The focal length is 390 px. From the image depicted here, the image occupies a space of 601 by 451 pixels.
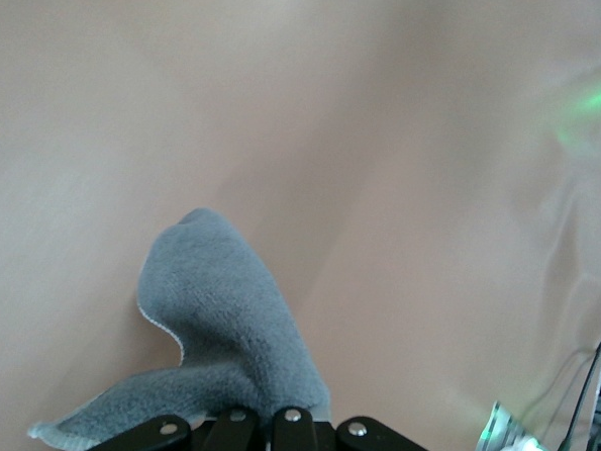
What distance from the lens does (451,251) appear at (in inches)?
21.76

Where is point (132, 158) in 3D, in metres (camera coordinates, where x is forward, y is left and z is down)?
(0.355, 0.152, -0.061)

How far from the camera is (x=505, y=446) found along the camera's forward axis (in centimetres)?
55.2

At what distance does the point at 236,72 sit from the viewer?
424 mm

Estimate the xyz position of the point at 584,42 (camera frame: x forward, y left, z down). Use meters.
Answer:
(0.881, -0.632, -0.406)

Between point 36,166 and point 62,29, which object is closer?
point 36,166

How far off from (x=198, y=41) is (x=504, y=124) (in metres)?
0.526

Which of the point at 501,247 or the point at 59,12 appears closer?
the point at 59,12

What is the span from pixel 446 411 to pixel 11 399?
47.5 cm

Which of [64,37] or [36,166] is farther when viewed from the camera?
[64,37]

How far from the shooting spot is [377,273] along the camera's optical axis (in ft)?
1.570

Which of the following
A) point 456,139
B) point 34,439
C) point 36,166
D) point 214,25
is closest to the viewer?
point 34,439

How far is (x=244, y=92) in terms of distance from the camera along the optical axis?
1.395ft

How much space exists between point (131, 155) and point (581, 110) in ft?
2.950

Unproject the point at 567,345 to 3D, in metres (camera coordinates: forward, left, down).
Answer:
(0.670, -0.463, 0.208)

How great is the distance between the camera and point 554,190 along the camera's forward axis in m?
0.723

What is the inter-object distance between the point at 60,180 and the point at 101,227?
49 millimetres

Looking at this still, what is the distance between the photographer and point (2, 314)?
0.289m

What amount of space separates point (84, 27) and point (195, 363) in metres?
0.348

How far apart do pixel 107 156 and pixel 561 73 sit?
2.879 ft

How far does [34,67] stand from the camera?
32.8 centimetres

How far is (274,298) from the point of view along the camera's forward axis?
0.475ft

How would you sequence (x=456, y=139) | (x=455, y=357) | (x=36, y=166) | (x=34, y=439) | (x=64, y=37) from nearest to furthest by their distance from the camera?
(x=34, y=439) → (x=36, y=166) → (x=64, y=37) → (x=455, y=357) → (x=456, y=139)
